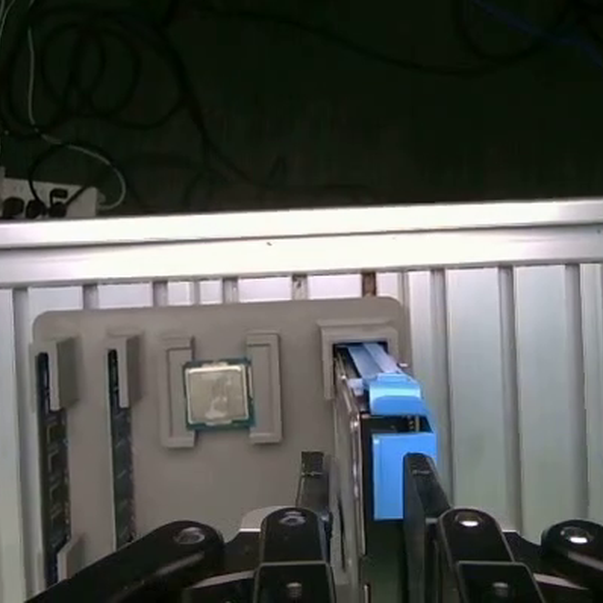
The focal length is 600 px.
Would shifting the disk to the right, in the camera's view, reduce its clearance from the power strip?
No.
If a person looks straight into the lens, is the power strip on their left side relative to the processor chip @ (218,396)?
No.
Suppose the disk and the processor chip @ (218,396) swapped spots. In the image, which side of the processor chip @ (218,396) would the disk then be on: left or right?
Left.
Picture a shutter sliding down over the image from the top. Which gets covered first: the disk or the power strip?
The power strip.
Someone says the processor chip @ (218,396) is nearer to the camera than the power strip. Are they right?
Yes.
